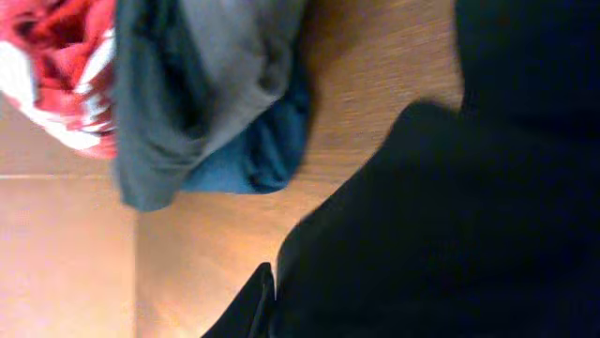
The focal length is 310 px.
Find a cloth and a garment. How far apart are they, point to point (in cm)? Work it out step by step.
Cloth: at (204, 50), depth ≈ 18.8 cm
Garment: at (446, 248), depth ≈ 15.1 cm
Difference across the image ≈ 17.4 cm
Depth difference = 18.8 - 15.1 = 3.7 cm
Distance = √(difference across the image² + depth difference²) = √(17.4² + 3.7²) = 17.8 cm
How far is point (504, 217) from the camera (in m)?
0.136
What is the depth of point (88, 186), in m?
0.495
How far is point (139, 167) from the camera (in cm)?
20.7
